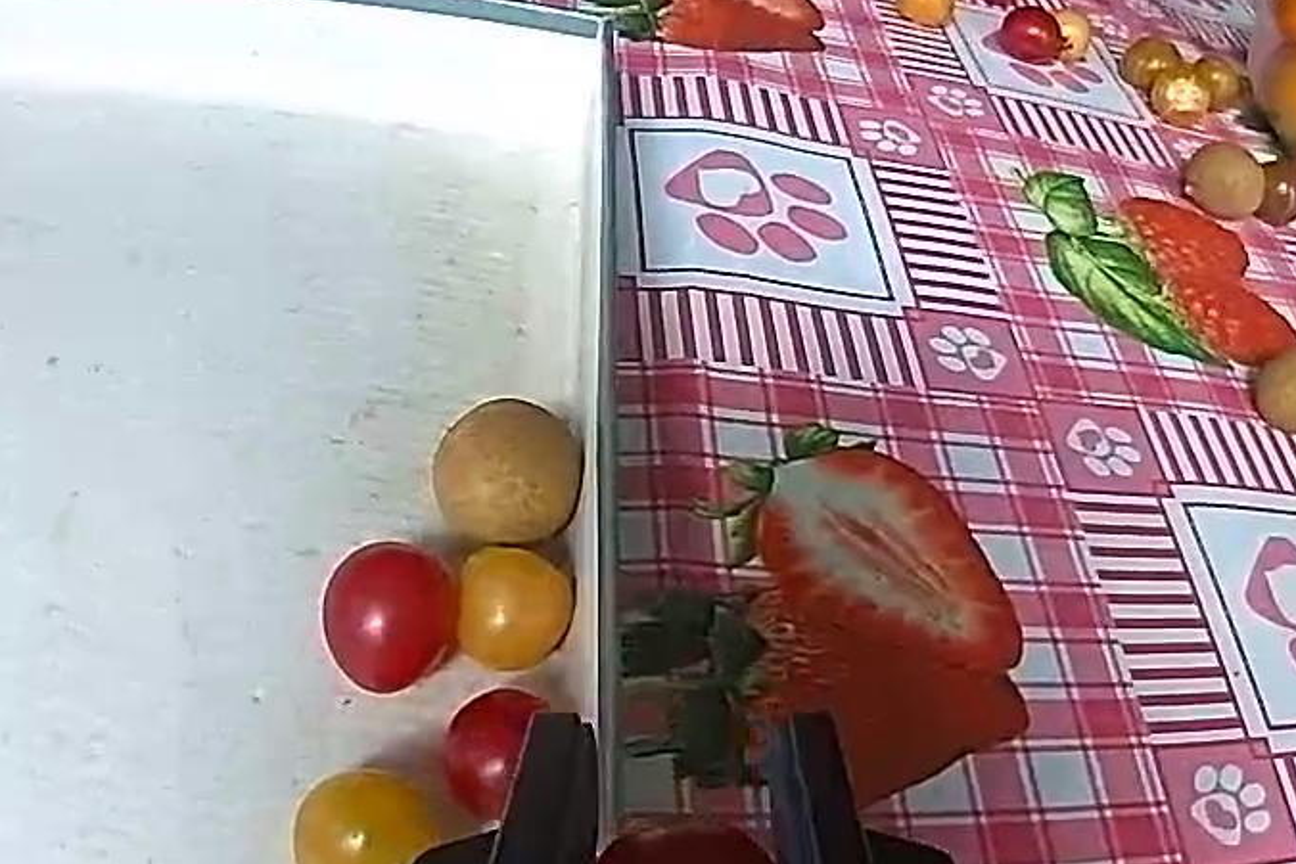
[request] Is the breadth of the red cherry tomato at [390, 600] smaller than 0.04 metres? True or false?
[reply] True.
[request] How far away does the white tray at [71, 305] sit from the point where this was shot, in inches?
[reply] It's about 8.9 inches away.
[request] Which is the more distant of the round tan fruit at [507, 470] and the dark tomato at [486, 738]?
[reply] I think the round tan fruit.
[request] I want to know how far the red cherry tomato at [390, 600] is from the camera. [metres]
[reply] I'd estimate 0.180 metres.
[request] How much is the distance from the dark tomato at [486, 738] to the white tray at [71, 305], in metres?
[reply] Roughly 0.136 metres in a straight line.
